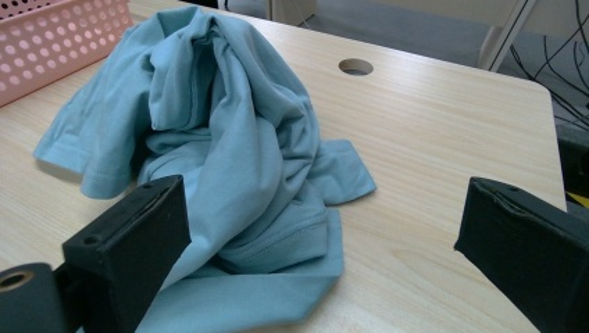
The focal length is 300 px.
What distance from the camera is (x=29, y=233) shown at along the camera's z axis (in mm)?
243

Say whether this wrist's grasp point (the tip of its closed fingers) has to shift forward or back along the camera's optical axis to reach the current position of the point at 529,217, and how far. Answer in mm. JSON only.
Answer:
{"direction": "back", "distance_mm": 44}

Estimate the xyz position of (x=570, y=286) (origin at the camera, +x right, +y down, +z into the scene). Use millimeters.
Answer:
(56, 24, 61)

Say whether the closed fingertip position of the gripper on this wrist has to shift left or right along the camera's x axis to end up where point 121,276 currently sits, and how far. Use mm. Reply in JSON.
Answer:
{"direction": "left", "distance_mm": 44}

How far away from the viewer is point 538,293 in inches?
2.68

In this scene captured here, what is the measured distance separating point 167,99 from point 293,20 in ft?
6.661

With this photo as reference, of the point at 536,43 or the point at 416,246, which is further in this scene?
the point at 536,43

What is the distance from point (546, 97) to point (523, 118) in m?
0.073

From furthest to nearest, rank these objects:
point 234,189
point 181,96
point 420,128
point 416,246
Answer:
1. point 420,128
2. point 416,246
3. point 181,96
4. point 234,189

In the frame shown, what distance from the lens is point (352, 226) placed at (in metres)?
0.252

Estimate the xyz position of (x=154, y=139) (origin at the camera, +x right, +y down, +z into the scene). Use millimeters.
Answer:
(-113, -23, 246)

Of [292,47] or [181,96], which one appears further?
[292,47]

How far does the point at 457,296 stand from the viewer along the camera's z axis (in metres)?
0.214

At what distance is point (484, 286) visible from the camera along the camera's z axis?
8.62 inches

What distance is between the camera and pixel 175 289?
0.646 ft

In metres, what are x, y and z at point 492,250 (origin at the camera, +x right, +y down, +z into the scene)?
(0.053, 0.022, 0.079)

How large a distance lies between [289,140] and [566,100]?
1838 millimetres

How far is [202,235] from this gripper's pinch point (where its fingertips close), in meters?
0.091

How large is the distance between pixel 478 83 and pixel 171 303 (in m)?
0.446

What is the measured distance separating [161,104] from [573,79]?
211.8 centimetres

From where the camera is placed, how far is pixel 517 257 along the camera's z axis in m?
0.072

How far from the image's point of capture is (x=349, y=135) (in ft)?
1.084

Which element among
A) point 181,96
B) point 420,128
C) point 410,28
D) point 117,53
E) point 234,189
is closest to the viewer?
point 234,189

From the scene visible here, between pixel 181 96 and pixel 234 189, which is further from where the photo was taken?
pixel 181 96

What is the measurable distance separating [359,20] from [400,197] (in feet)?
7.442

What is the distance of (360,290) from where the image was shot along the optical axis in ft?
0.709

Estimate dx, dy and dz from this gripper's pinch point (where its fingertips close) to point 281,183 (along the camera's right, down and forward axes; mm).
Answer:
(-17, 3, 99)
